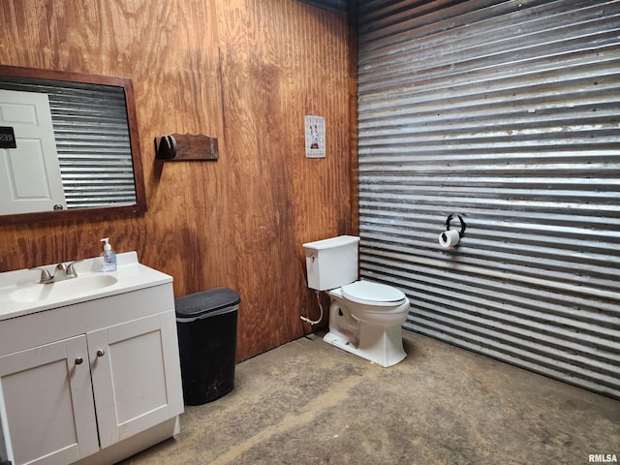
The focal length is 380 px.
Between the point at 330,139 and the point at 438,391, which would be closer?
the point at 438,391

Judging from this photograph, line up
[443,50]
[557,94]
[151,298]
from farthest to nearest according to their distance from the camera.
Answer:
[443,50] > [557,94] > [151,298]

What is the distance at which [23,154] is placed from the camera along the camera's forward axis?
1.86 metres

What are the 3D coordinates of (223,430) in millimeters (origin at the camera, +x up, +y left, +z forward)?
(-1067, 467, 2049)

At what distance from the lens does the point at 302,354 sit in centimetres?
288

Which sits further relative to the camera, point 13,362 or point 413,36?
point 413,36

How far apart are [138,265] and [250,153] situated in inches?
41.8

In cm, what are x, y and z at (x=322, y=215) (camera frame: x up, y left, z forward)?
(14, -10, 318)

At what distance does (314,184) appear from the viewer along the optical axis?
3090mm

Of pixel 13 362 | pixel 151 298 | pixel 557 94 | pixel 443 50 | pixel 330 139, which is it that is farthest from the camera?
pixel 330 139

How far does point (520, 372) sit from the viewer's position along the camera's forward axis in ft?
8.23

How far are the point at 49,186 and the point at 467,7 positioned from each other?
2753mm

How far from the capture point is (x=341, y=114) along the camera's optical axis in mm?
3256

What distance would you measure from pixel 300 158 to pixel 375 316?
51.9 inches

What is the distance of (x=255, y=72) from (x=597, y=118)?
209cm

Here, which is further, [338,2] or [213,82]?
[338,2]

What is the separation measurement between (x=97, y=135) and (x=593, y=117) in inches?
107

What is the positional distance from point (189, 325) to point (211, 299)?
0.20 m

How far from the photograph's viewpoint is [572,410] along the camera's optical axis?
6.94ft

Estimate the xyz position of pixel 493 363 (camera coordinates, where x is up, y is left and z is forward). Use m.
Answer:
(-0.91, -1.27, 2.63)

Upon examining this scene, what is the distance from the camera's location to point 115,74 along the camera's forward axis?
2074 mm

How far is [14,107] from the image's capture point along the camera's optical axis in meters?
1.81

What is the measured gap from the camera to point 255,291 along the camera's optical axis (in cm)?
281
